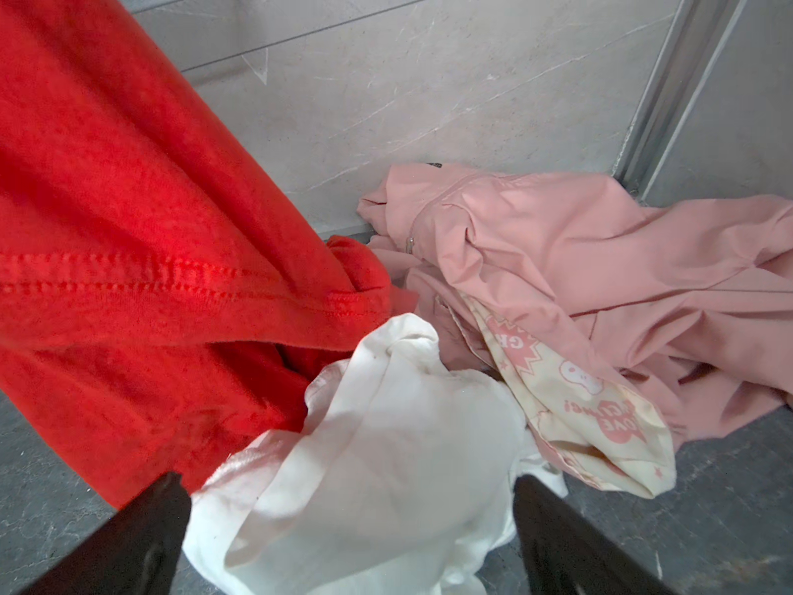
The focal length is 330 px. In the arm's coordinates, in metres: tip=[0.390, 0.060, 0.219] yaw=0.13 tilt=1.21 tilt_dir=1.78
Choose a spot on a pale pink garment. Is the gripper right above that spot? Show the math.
Pale pink garment: at (614, 267)
Going straight down, the gripper lands at: (405, 566)
Offset right in the picture ≈ 0.193 m
Offset up in the picture ≈ 0.165 m
Picture right, in the arm's axes = (cos(yaw), sin(yaw)) = (cos(0.13), sin(0.13)) = (0.992, 0.130)
Picture up, in the arm's axes = (-sin(yaw), cos(yaw)) = (-0.130, 0.992)
Move = offset right × picture right + offset up × picture up = 0.193 × (0.992, 0.130) + 0.165 × (-0.130, 0.992) = (0.170, 0.189) m
Goal = tip + move = (0.390, 0.060) + (0.170, 0.189) = (0.560, 0.249) m
Distance to move = √(0.170² + 0.189²) = 0.254 m
Lined up (within 0.02 m)? 0.254 ≥ 0.02, so no
